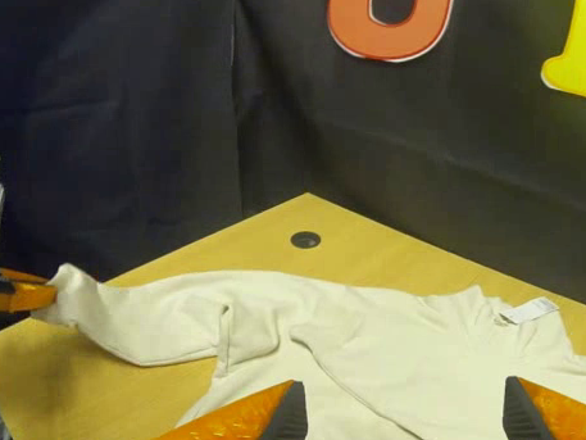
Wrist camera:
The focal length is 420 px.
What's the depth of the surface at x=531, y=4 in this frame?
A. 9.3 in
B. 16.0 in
B. 16.0 in
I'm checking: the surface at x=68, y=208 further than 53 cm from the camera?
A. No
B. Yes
B. Yes
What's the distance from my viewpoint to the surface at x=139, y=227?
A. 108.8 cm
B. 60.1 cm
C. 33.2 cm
A. 108.8 cm
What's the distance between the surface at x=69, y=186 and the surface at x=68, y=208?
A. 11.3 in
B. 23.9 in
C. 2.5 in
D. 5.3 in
C. 2.5 in
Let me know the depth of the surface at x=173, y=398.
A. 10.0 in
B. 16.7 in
B. 16.7 in
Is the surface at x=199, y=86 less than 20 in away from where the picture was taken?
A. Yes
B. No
B. No
